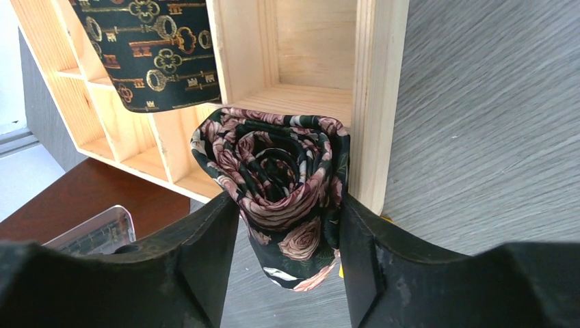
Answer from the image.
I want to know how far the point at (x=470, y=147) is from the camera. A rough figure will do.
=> In this image, the depth of the point at (x=470, y=147) is roughly 0.16 m.
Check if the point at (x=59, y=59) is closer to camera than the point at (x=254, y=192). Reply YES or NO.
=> NO
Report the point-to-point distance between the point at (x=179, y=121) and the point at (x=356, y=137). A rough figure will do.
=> In the real scene, the point at (x=179, y=121) and the point at (x=356, y=137) are separated by 0.15 m, point to point.
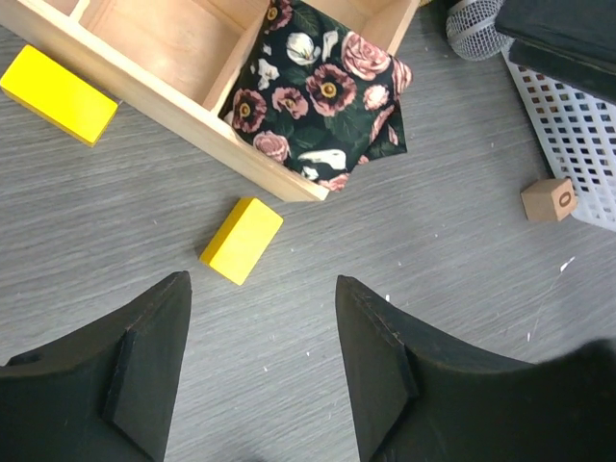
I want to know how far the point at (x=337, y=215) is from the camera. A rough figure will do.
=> In this image, the depth of the point at (x=337, y=215) is roughly 0.31 m.
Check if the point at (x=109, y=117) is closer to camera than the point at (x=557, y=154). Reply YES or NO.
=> YES
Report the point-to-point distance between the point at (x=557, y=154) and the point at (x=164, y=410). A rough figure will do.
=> In the real scene, the point at (x=557, y=154) and the point at (x=164, y=410) are separated by 0.41 m, point to point.
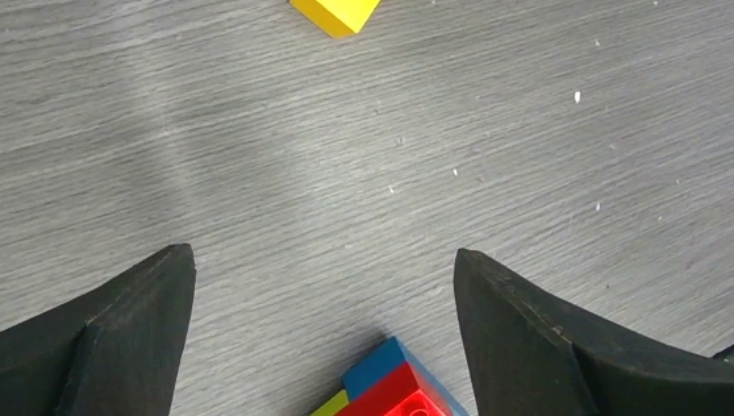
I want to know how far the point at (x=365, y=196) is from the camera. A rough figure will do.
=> In this image, the depth of the point at (x=365, y=196) is roughly 0.26 m.
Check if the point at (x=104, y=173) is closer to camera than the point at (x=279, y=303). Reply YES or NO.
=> YES
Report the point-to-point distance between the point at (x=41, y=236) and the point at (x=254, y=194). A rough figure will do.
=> In the real scene, the point at (x=41, y=236) and the point at (x=254, y=194) are separated by 0.08 m, point to point.
